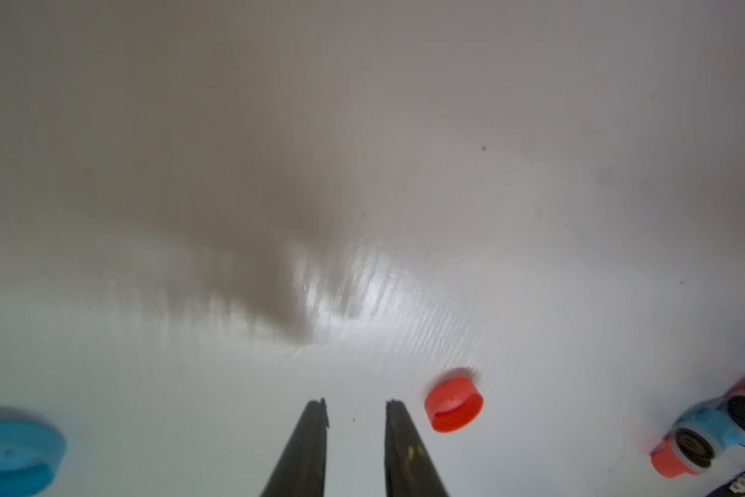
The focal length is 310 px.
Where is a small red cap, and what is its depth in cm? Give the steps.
Location: (454, 403)
Endpoints: (428, 417), (478, 392)
Span in pixels = √((478 - 428)² + (417 - 392)²) = 56 px
Actual span ≈ 2.5 cm
Distance = focal length × actual span / span in pixels = 310 × 2.5 / 56 = 13.8 cm
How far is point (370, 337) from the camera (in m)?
0.112
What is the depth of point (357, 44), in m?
0.067
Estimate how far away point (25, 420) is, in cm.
9.0
